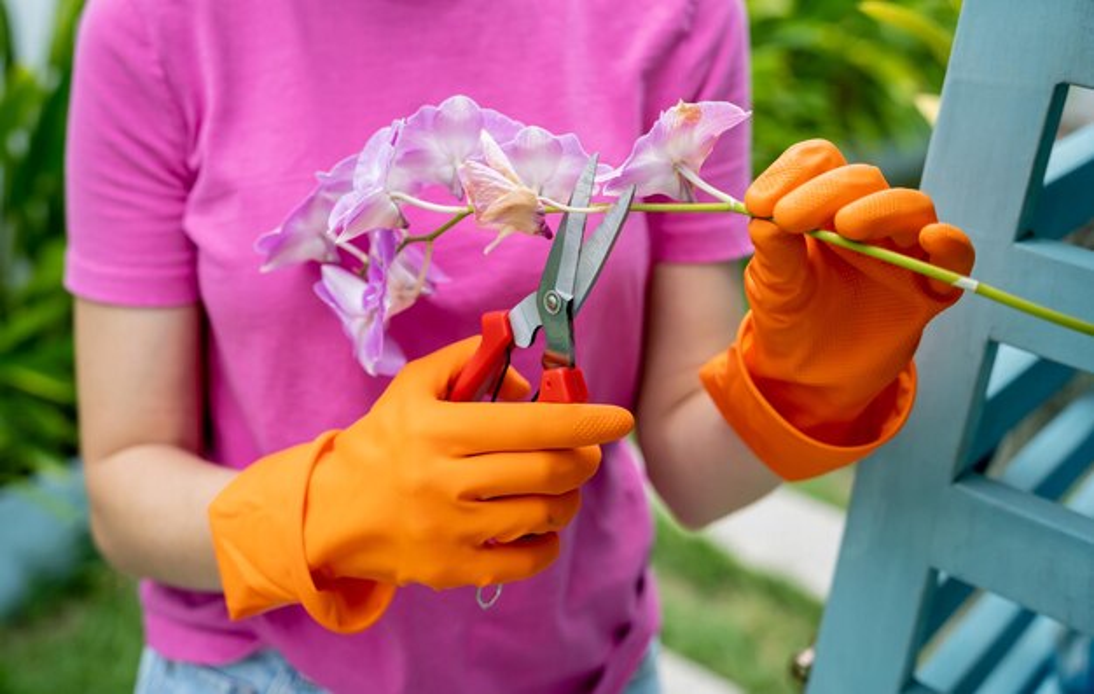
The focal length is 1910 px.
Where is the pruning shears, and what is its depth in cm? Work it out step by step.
Pixel: (547, 313)
Edge pixels: (477, 600), (593, 156)
Apparent size = √((593 − 477)² + (600 − 156)²) = 459 px
True size ≈ 20.0 cm
Distance from the camera = focal length × true size ÷ apparent size = 1910 × 20.0 ÷ 459 = 83.2 cm
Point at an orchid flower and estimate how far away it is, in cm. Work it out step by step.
Pixel: (675, 149)
Edge pixels: (609, 194), (734, 105)
Apparent size = √((734 − 609)² + (194 − 105)²) = 153 px
True size ≈ 6.2 cm
Distance from the camera = focal length × true size ÷ apparent size = 1910 × 6.2 ÷ 153 = 77.4 cm
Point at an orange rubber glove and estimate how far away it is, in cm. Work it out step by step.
Pixel: (409, 497)
Edge pixels: (221, 563), (630, 420)
Apparent size = √((630 − 221)² + (563 − 420)²) = 433 px
True size ≈ 19.9 cm
Distance from the camera = focal length × true size ÷ apparent size = 1910 × 19.9 ÷ 433 = 87.8 cm
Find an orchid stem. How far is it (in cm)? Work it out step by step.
Pixel: (820, 235)
Edge pixels: (395, 198), (1093, 324)
Apparent size = √((1093 − 395)² + (324 − 198)²) = 709 px
True size ≈ 27.0 cm
Distance from the camera = focal length × true size ÷ apparent size = 1910 × 27.0 ÷ 709 = 72.7 cm
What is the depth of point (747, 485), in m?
1.009
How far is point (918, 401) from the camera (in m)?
0.862
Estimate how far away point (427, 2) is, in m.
0.967
